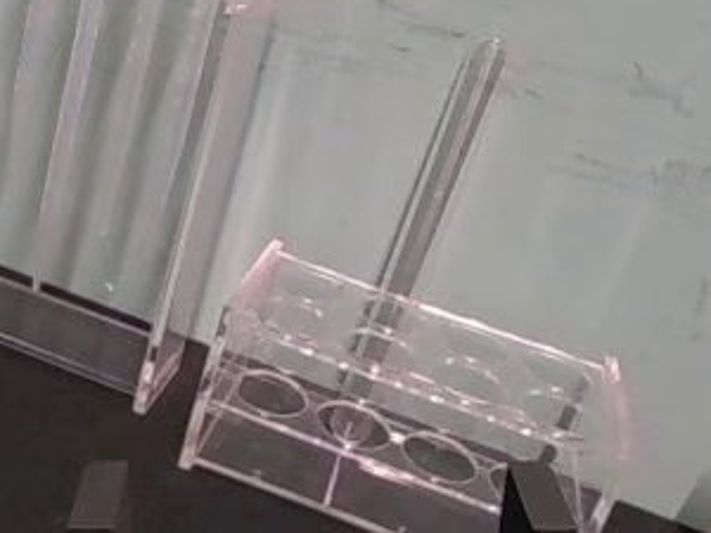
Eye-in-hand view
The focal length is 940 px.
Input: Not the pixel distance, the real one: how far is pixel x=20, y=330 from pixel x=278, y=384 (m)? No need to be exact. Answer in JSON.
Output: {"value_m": 0.12}
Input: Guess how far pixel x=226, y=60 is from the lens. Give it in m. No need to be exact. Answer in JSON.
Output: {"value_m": 0.34}
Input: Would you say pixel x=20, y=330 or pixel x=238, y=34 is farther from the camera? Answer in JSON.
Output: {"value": "pixel x=20, y=330"}
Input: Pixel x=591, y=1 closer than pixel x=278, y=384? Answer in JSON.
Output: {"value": true}
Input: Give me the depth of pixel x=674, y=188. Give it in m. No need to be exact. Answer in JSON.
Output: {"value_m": 0.39}
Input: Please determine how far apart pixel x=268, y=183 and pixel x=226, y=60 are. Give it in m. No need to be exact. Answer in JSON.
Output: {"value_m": 0.10}
